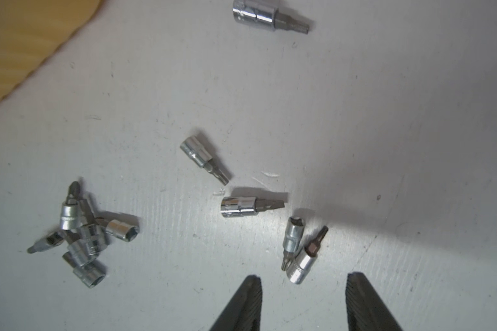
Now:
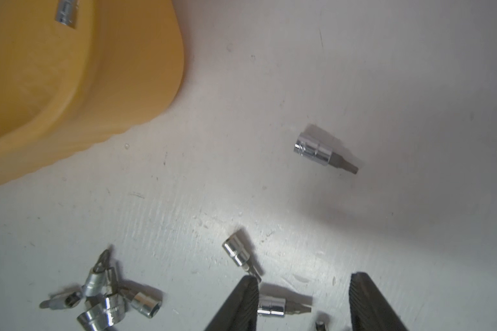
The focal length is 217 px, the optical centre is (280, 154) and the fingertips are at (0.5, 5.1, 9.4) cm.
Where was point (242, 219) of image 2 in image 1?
[199, 120]
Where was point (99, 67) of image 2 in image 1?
out of view
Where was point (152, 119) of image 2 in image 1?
[90, 25]
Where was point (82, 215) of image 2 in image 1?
[47, 151]
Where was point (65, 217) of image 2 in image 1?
[32, 157]
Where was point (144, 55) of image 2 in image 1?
out of view
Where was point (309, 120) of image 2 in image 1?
out of view
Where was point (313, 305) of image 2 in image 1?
[286, 201]
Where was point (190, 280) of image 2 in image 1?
[162, 199]
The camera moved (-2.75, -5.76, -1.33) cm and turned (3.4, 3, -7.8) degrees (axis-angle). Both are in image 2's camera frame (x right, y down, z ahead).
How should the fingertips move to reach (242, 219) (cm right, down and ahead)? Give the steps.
Same point in image 1: (199, 120)
Lens distortion: small
Corrected for the turn = (199, 120) rotated by (-3.4, -3, 7.8) degrees = (191, 121)
Disparity in y = 121 − 219 = -98 px
Pixels from centre = 121 − 154 = -33 px
Depth = (focal length × move down − pixels from centre × move ahead) ÷ disparity = (217 × (-5.76) − (-33) × (-1.33)) ÷ (-98) = (-1249.92 − 43.89) ÷ (-98) = -1293.81 ÷ (-98) = 13.2 cm
Right of the camera ≈ -2.3 cm
Down from the camera ≈ 3.7 cm
Offset = (right, down, depth) − fingertips = (-2.3, 3.7, 13.2) − (0.5, 5.1, 9.4) = (-2.8, -1.4, 3.8) cm
Between the fingers? no
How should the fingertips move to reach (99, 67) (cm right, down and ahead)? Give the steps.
Same point in image 1: out of view, so can't triangulate
Depth by eye ≈ 7.6 cm
Right of the camera ≈ -6.4 cm
Down from the camera ≈ -2.8 cm
Offset = (right, down, depth) − fingertips = (-6.4, -2.8, 7.6) − (0.5, 5.1, 9.4) = (-6.9, -7.9, -1.8) cm
Between the fingers? no
